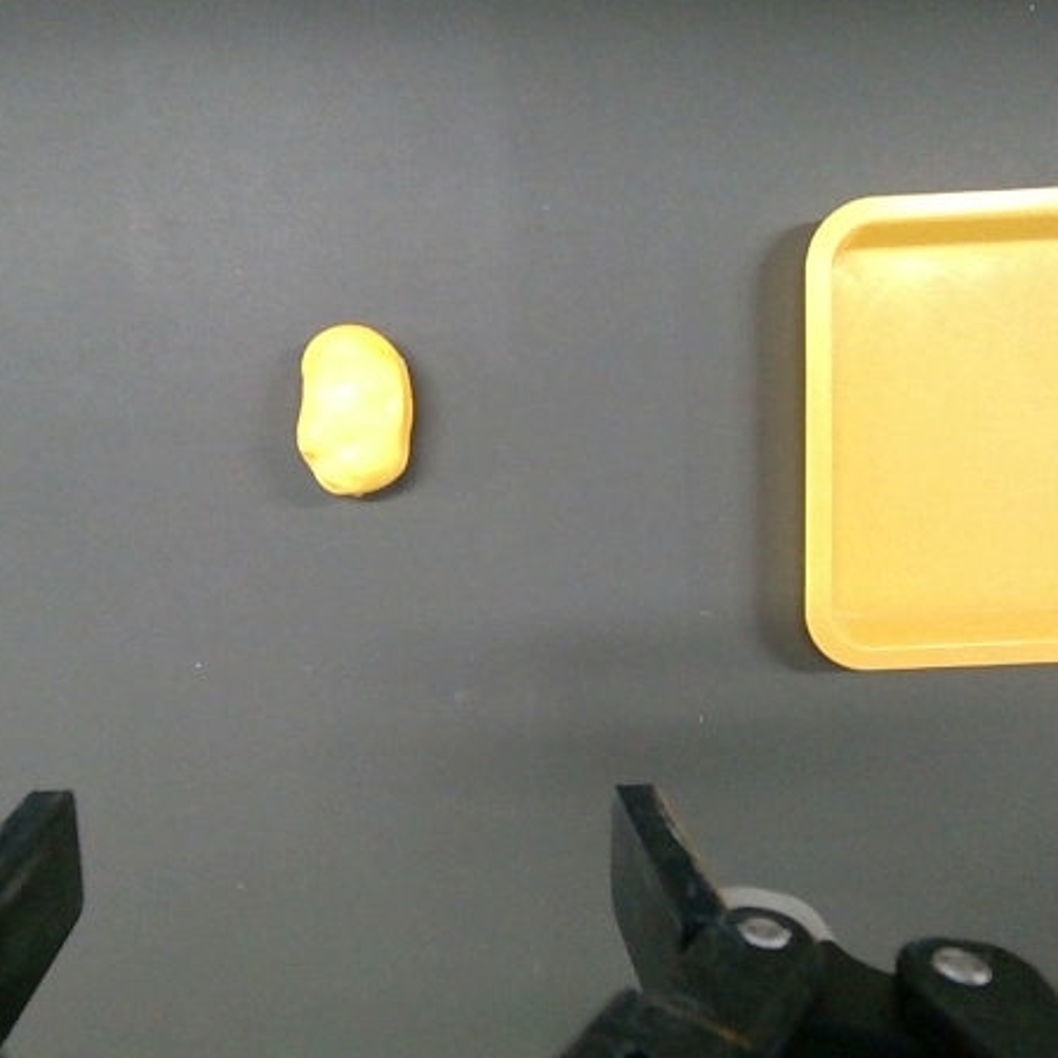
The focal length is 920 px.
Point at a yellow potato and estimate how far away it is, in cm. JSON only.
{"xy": [359, 397], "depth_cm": 49.4}
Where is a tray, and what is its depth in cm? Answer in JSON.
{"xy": [976, 321], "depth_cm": 51.8}
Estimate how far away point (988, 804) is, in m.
0.55
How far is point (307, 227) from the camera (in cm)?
52.5
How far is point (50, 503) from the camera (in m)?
0.55
